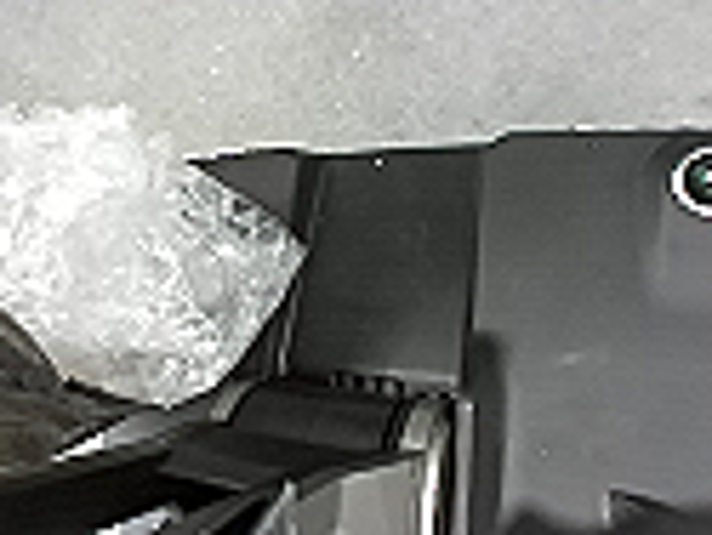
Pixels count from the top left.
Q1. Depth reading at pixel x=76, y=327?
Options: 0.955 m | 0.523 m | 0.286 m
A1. 0.286 m

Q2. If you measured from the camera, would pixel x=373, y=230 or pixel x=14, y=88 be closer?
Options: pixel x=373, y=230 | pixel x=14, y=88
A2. pixel x=373, y=230

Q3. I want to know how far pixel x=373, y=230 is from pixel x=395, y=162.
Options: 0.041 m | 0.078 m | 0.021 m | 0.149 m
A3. 0.078 m

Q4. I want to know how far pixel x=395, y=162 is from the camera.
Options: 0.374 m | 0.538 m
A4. 0.538 m

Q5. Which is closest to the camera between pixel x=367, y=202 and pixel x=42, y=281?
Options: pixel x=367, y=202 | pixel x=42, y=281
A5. pixel x=42, y=281

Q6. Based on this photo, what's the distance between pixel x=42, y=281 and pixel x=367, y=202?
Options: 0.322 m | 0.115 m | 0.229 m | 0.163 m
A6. 0.322 m

